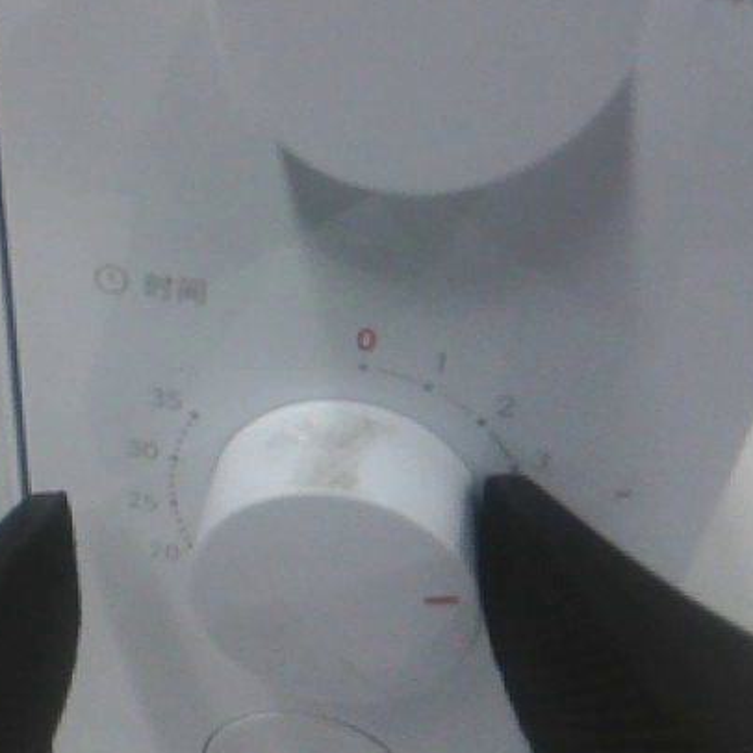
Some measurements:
how far do the fingers have to go forward to get to the round button at (275, 746)
Measure in m.
0.019 m
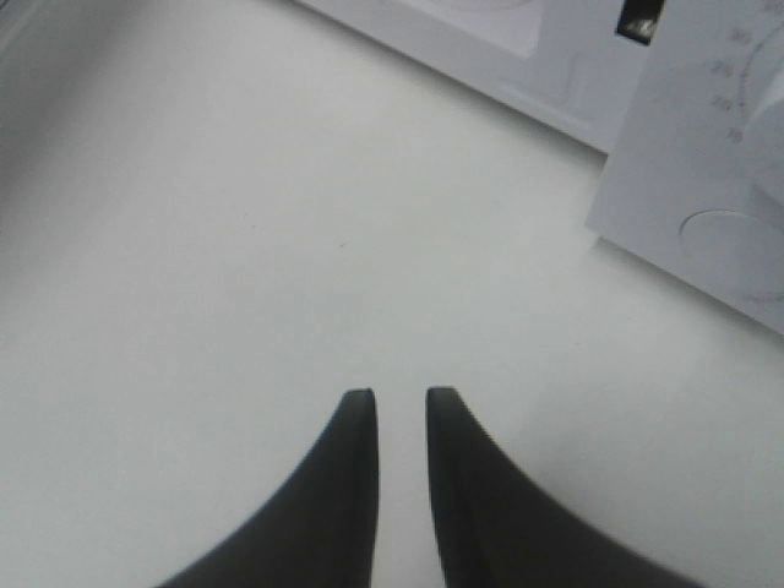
how far do the fingers have to go forward to get to the round button at (733, 248)
(A) 0.069 m
(B) 0.022 m
(C) 0.012 m
(D) 0.039 m
A
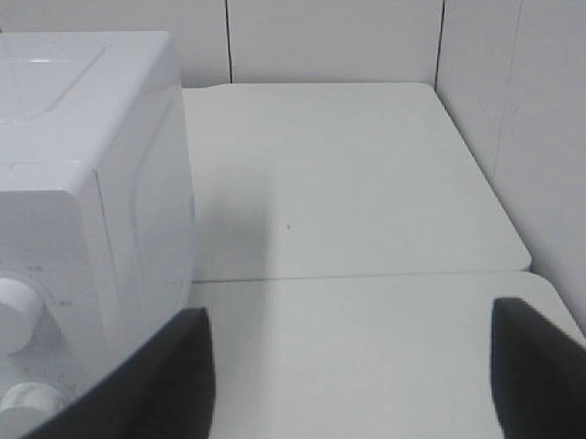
how far do the fingers have to go forward to get to the round button at (0, 314)
(A) 0.171 m
(B) 0.339 m
A
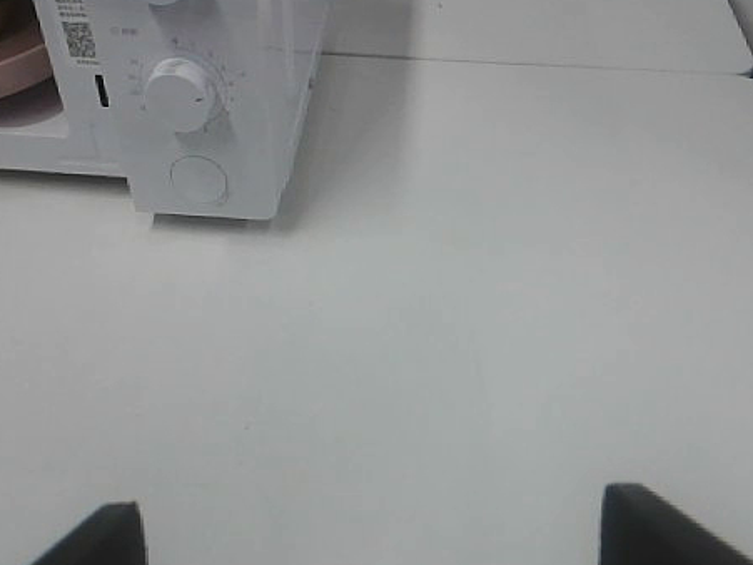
how far do the fingers have to go forward to get to the round button at (201, 179)
(A) 0.267 m
(B) 0.638 m
(C) 0.987 m
(D) 0.413 m
D
